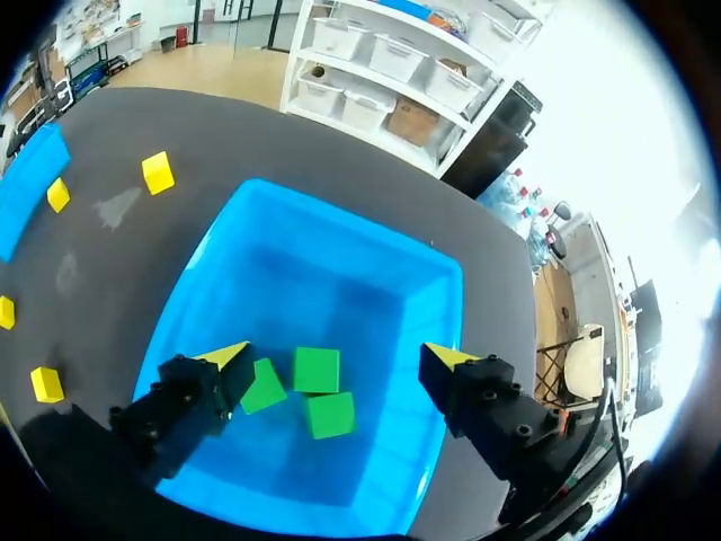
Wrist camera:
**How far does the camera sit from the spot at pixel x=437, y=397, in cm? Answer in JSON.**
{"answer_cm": 8.6}

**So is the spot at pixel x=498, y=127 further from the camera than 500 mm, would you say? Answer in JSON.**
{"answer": true}

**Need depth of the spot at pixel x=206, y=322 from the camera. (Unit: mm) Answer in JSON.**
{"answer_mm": 149}

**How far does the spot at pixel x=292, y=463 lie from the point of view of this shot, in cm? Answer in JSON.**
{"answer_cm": 13.1}

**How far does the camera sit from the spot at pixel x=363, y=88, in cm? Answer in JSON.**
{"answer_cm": 112.8}

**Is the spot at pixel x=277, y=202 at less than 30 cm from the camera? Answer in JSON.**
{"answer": true}

